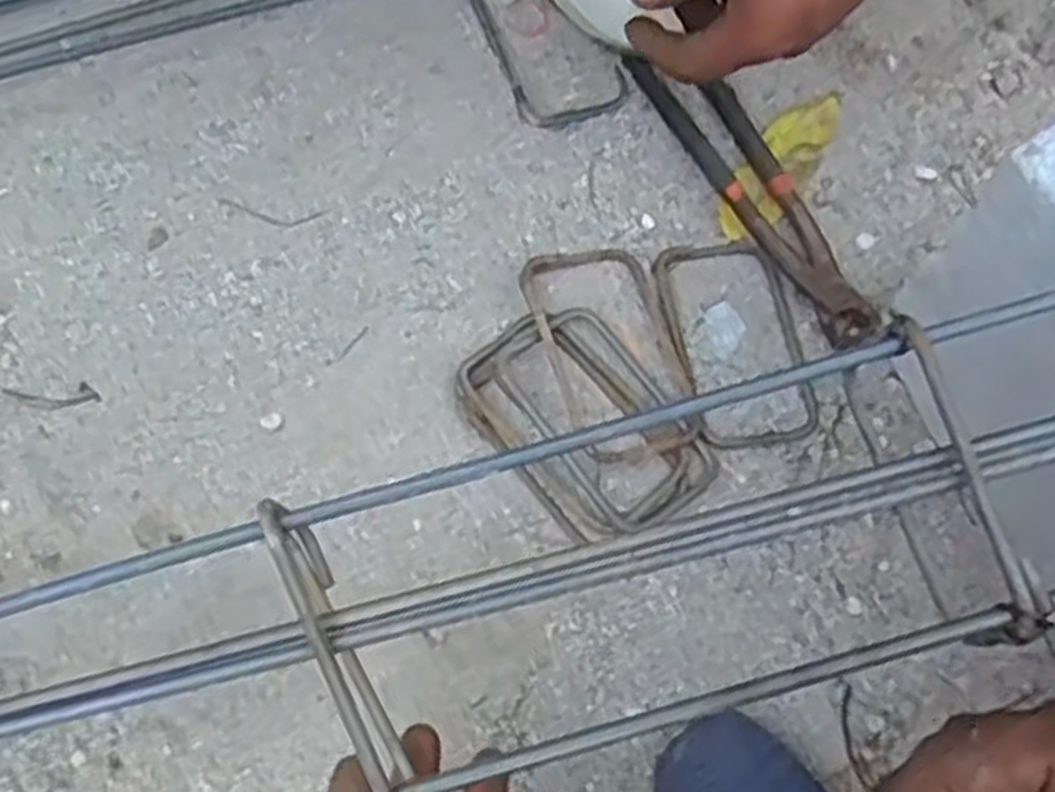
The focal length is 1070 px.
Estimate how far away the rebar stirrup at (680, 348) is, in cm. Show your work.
Endpoints: (706, 245), (765, 446)
True size ≈ 11.5 cm
Apparent size = √((765 - 706)² + (446 - 245)²) = 209 px
Distance = focal length × true size / apparent size = 1070 × 11.5 / 209 = 58.9 cm
